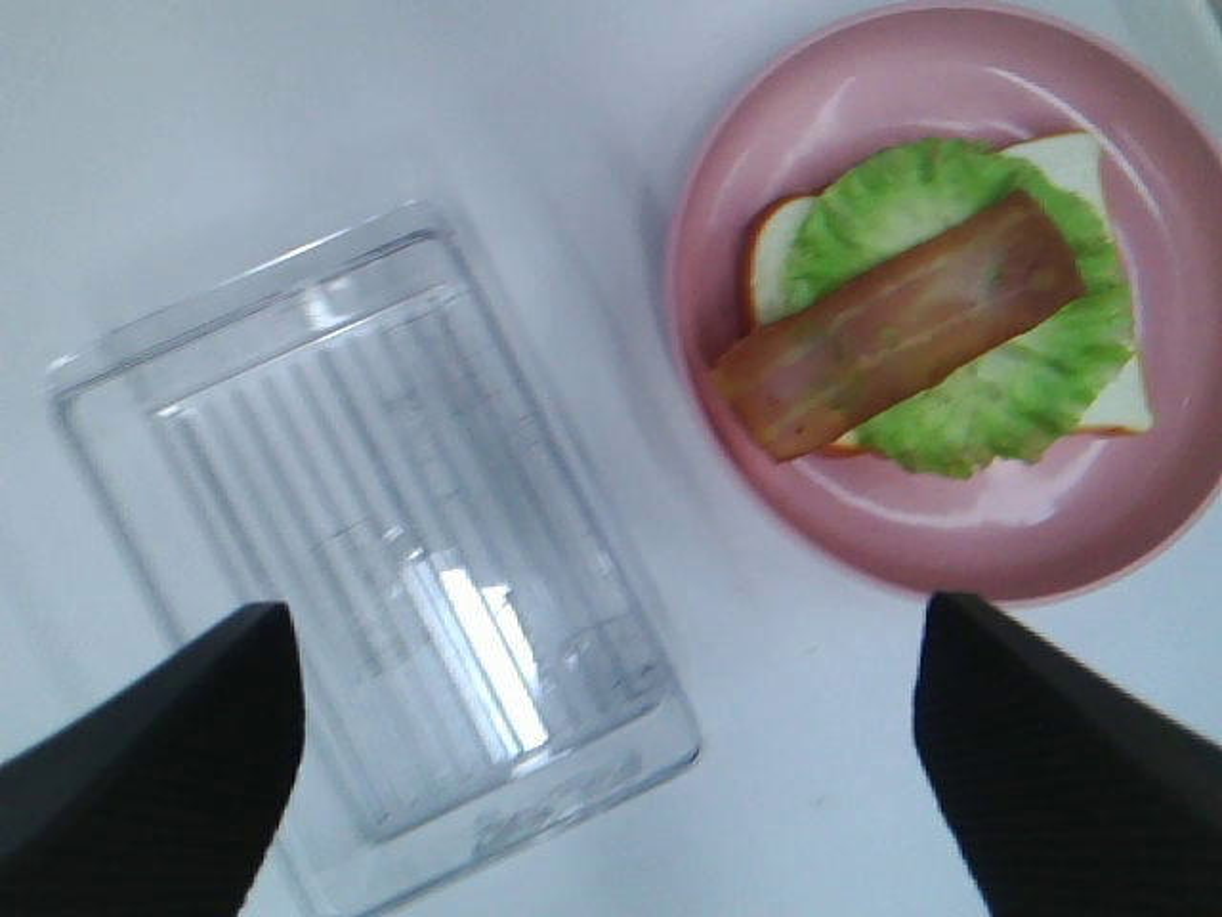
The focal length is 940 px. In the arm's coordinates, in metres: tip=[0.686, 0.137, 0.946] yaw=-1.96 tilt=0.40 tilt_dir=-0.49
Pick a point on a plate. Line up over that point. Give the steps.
Plate: pixel (999, 75)
Spot straight below the gripper: (568, 524)
Error right in the picture ≈ 0.150 m
Error up in the picture ≈ 0.163 m
Picture right, in the arm's axes = (cos(yaw), sin(yaw)) = (cos(-1.96), sin(-1.96)) = (-0.379, -0.925)
Picture up, in the arm's axes = (-sin(yaw), cos(yaw)) = (0.925, -0.379)
Move = error right × picture right + error up × picture up = 0.150 × (-0.379, -0.925) + 0.163 × (0.925, -0.379) = (0.094, -0.201) m
Target = tip + move = (0.686, 0.137) + (0.094, -0.201) = (0.780, -0.064) m
Length of the move = √(0.094² + (-0.201)²) = 0.222 m
Lined up to begin with (within 0.02 m)? 0.222 ≥ 0.02, so no
